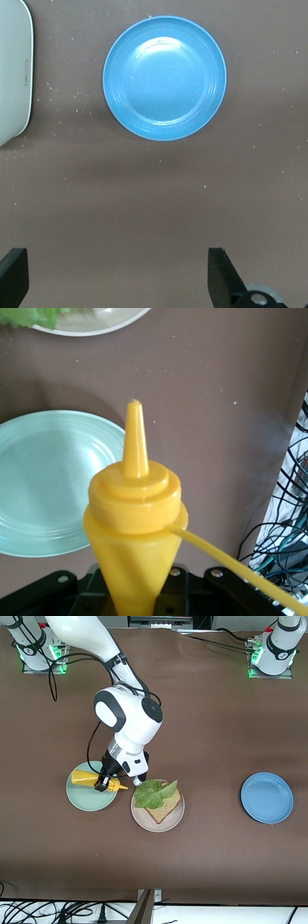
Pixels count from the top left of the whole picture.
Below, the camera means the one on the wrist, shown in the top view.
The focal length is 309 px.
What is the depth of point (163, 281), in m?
0.628
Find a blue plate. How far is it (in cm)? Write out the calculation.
Location: (164, 77)
Edges: (102, 78), (227, 78)
Span in the image = 227 - 102 = 125 px
Physical span ≈ 20.1 cm
Depth = focal length * physical span / span in the image = 309 * 20.1 / 125 = 49.7 cm
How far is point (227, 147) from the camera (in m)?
0.554
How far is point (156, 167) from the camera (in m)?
0.560
